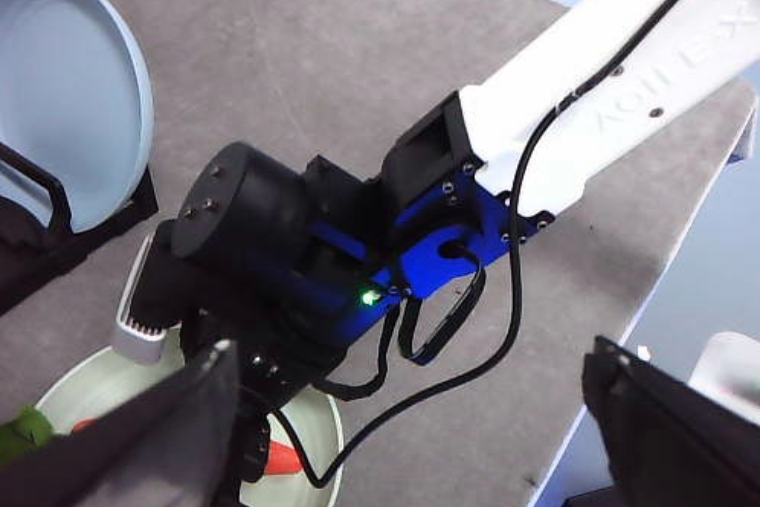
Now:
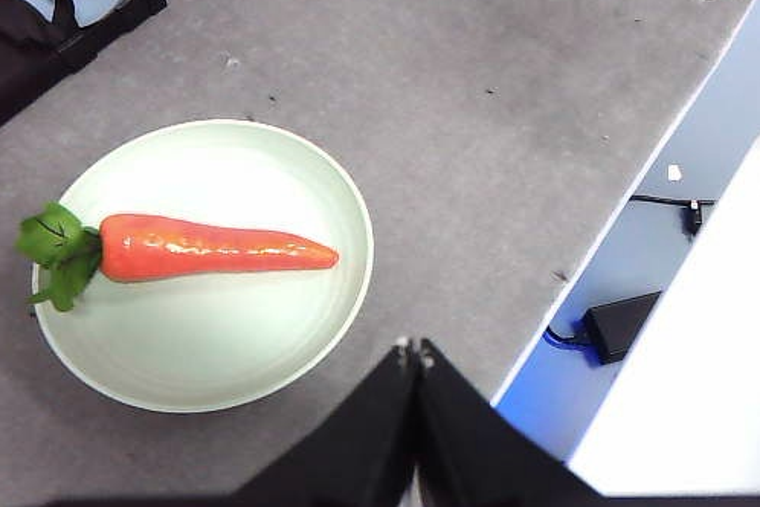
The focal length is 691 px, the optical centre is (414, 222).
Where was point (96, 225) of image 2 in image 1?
[67, 431]
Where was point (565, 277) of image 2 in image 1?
[534, 482]
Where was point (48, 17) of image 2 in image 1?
[44, 223]
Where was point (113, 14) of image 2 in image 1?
[108, 221]
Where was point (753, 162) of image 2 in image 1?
[706, 363]
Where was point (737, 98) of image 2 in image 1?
[698, 281]
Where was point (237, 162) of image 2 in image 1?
hidden
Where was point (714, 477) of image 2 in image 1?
out of view
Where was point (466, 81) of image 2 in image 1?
hidden
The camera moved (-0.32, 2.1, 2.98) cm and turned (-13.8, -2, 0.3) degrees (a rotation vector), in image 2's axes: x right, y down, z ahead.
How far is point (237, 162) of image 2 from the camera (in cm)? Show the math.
Match in image 1: hidden, so can't triangulate
Depth ~ 47.1 cm
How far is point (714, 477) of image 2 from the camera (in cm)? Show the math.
Match in image 1: out of view, so can't triangulate
Depth ~ 38.4 cm
